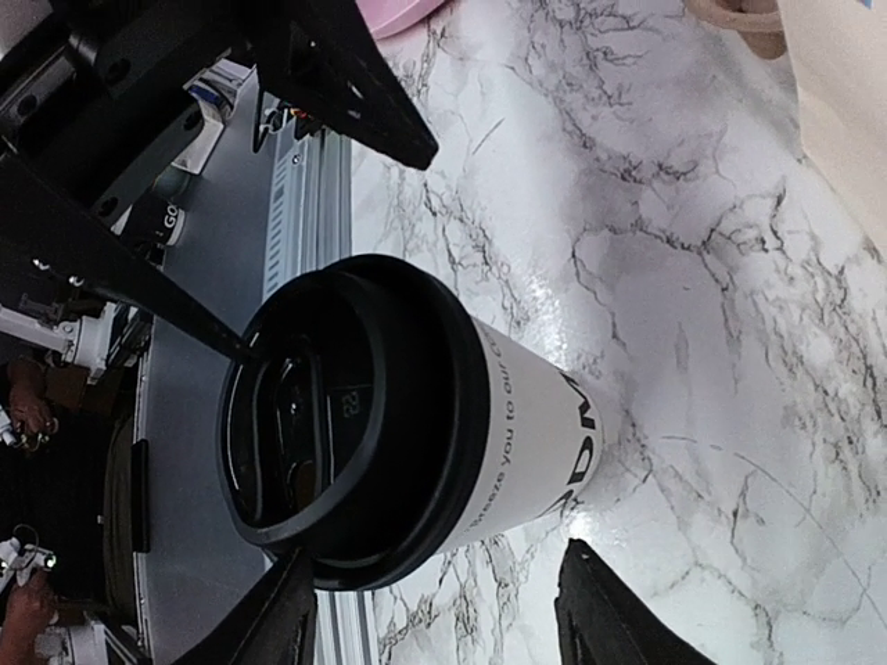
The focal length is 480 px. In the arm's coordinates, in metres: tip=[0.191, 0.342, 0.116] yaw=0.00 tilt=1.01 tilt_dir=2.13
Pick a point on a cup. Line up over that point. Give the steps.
Cup: at (527, 444)
Where the gripper would land: (438, 571)
Offset right in the image ≈ 0.009 m
Offset up in the image ≈ 0.029 m
Image right, in the arm's axes = (cos(yaw), sin(yaw)) = (cos(0.00), sin(0.00)) = (1.000, 0.000)
Image up, in the arm's axes = (-sin(yaw), cos(yaw)) = (0.000, 1.000)
Move = offset right × image right + offset up × image up = 0.009 × (1.000, 0.000) + 0.029 × (0.000, 1.000) = (0.009, 0.029) m
New position = tip + move = (0.191, 0.342) + (0.009, 0.029) = (0.200, 0.371) m
Distance to move = √(0.009² + 0.029²) = 0.030 m
Lined up already (within 0.02 m)? 0.030 ≥ 0.02, so no
